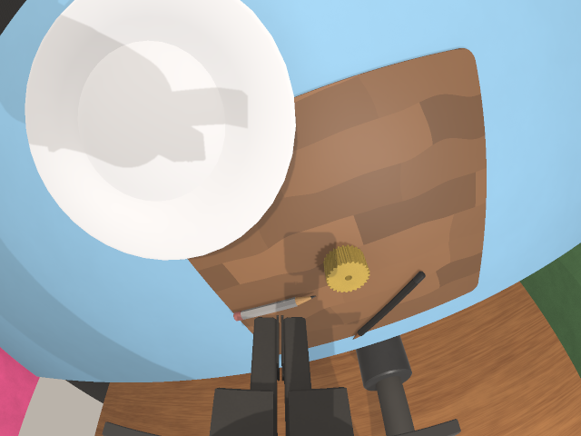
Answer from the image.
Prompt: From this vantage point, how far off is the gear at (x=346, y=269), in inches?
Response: 9.3

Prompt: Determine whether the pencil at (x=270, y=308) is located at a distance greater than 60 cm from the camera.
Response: No.

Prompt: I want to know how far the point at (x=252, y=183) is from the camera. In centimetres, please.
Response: 19.6

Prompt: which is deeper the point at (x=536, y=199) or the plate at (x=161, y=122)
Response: point at (x=536, y=199)

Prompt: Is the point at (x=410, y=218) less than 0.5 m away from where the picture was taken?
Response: Yes.

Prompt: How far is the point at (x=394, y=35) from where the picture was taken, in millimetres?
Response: 156

